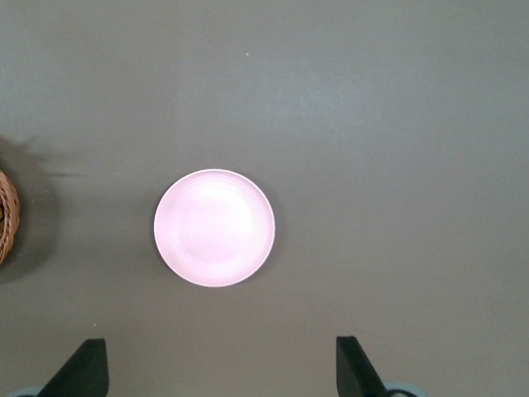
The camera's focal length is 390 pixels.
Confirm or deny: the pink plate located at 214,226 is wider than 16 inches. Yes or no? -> no
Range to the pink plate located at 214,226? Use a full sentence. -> Relative to the camera, the pink plate located at 214,226 sits at a depth of 0.649 metres.
